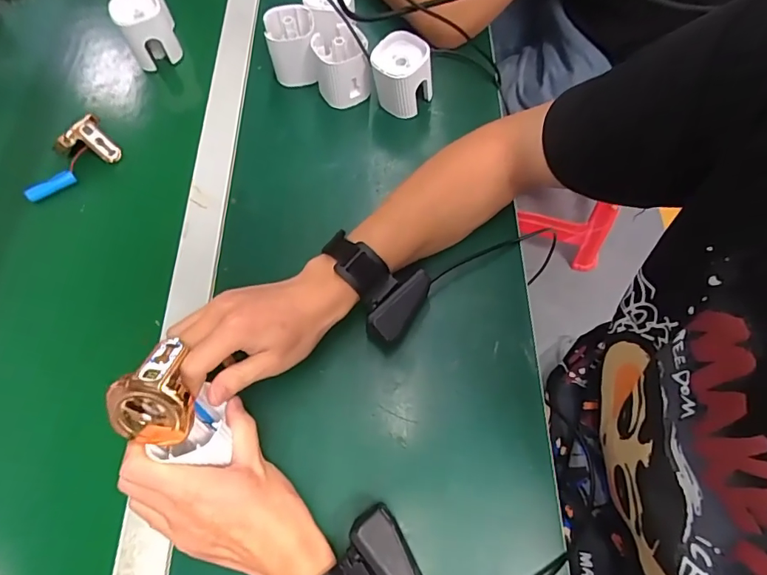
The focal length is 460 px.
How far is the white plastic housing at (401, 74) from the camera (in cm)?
49.7
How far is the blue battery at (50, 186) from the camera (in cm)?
48.8
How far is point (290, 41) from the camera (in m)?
0.494
